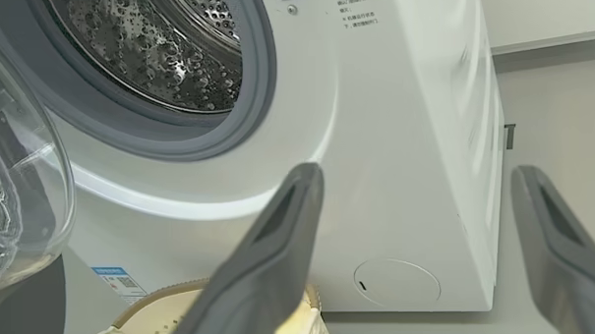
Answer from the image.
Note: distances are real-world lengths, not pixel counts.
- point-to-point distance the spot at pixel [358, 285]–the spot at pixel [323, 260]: 57 mm
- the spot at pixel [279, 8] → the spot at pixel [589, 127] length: 637 mm
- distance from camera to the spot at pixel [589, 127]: 769 mm
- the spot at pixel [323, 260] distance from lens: 587 mm
